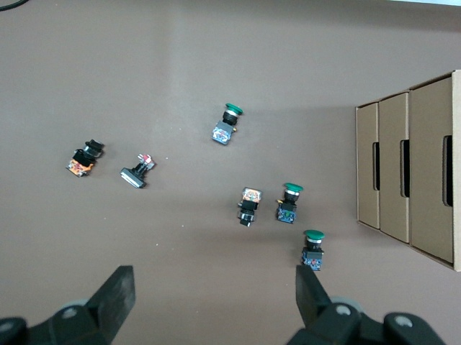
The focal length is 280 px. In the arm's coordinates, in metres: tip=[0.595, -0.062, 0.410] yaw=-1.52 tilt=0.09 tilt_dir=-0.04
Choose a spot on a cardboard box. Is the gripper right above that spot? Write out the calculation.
Cardboard box: at (410, 180)
Where the gripper would land: (224, 196)
Offset right in the picture ≈ 0.282 m
Offset up in the picture ≈ 0.038 m
Picture right, in the arm's axes = (cos(yaw), sin(yaw)) = (cos(-1.52), sin(-1.52)) = (0.051, -0.999)
Picture up, in the arm's axes = (-sin(yaw), cos(yaw)) = (0.999, 0.051)
Move = offset right × picture right + offset up × picture up = 0.282 × (0.051, -0.999) + 0.038 × (0.999, 0.051) = (0.052, -0.280) m
New position = tip + move = (0.595, -0.062) + (0.052, -0.280) = (0.647, -0.342) m
Length of the move = √(0.052² + (-0.280)²) = 0.285 m
Lined up (within 0.02 m)? 0.285 ≥ 0.02, so no
